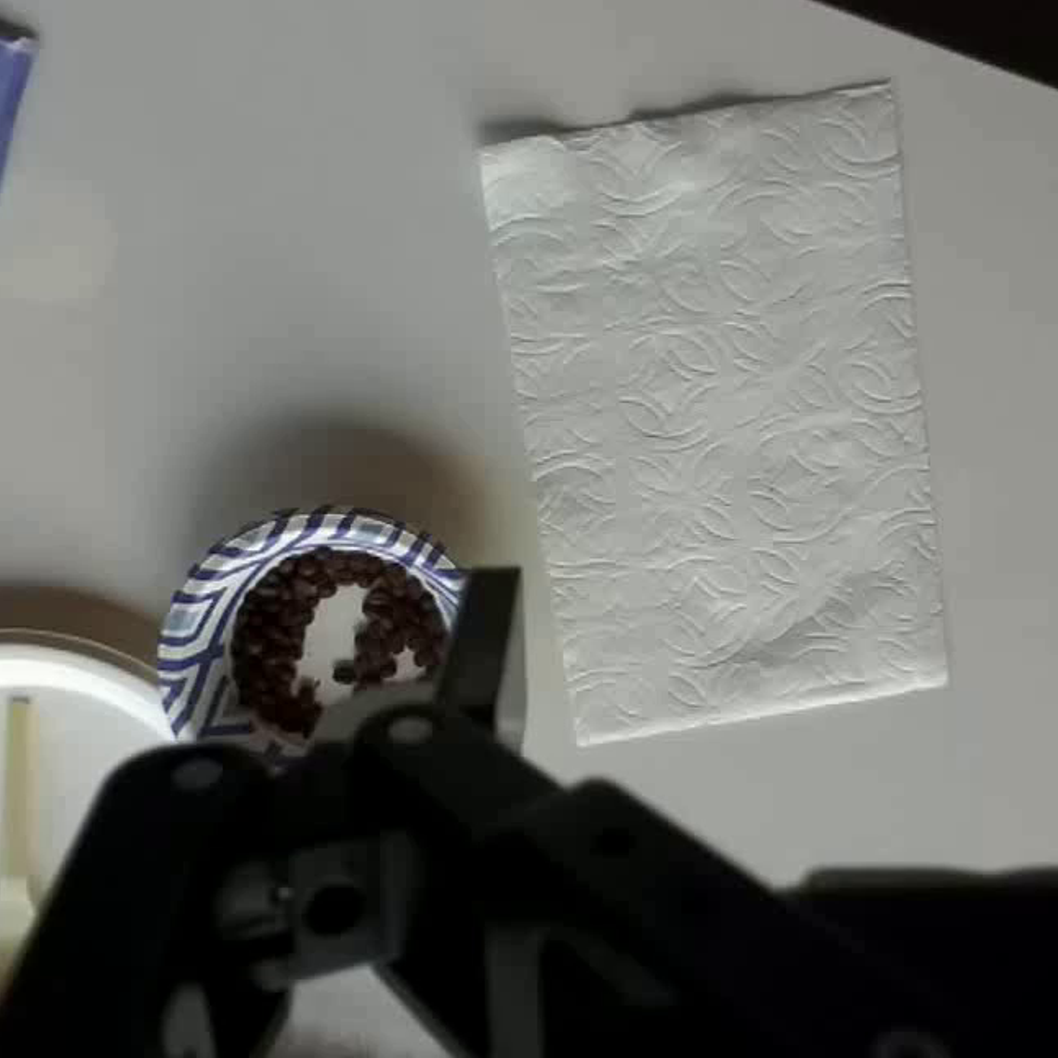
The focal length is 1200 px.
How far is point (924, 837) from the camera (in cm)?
59.9
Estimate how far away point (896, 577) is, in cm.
56.8
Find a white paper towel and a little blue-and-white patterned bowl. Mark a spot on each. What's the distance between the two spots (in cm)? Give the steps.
White paper towel: at (723, 420), depth ≈ 54.7 cm
Little blue-and-white patterned bowl: at (205, 634), depth ≈ 52.7 cm
Offset across the image ≈ 24.8 cm
Depth offset = 54.7 - 52.7 = 2.0 cm
Distance = √(offset across the image² + depth offset²) = √(24.8² + 2.0²) = 24.9 cm
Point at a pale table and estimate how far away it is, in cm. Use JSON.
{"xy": [223, 76], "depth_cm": 50.4}
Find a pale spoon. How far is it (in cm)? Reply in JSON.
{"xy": [18, 796], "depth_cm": 56.3}
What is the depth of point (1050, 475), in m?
0.563
